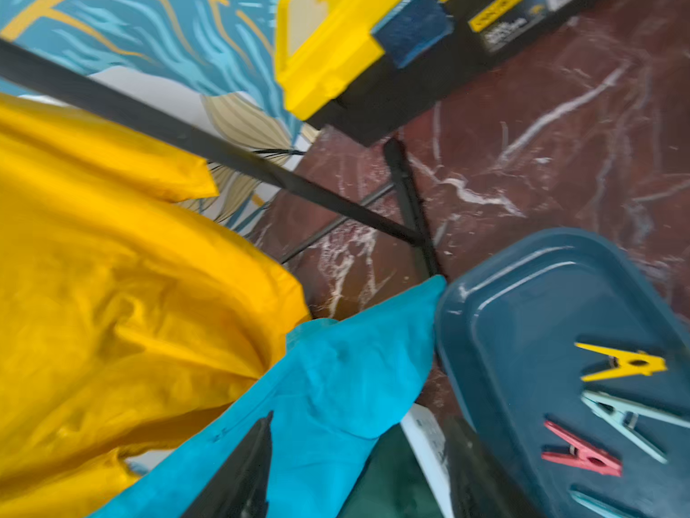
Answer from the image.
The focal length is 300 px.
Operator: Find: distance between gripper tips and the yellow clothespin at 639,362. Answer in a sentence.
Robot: Distance from the claw tips to the yellow clothespin at 639,362 is estimated at 274 mm.
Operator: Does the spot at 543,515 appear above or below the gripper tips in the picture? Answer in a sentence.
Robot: In the picture, the spot at 543,515 is below the gripper tips.
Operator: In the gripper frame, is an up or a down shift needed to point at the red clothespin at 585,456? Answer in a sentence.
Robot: In the end effector's frame, pointing straight at the red clothespin at 585,456 requires the gripper to move down.
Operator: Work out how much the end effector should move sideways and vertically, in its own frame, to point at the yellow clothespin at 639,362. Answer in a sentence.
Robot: Aligning the claw with the yellow clothespin at 639,362 in the tool frame takes 227 mm to the right and 91 mm down.
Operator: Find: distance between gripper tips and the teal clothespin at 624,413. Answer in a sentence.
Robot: Distance from the claw tips to the teal clothespin at 624,413 is estimated at 268 mm.
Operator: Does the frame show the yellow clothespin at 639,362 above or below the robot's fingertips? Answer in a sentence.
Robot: In the frame, the yellow clothespin at 639,362 is above the robot's fingertips.
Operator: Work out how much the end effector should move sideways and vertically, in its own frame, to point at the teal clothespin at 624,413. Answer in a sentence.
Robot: To center the teal clothespin at 624,413 on the tool axis, the gripper moves 213 mm to the right and 124 mm down.
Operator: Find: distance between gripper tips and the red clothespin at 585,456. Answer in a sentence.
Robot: Distance from the claw tips to the red clothespin at 585,456 is estimated at 271 mm.
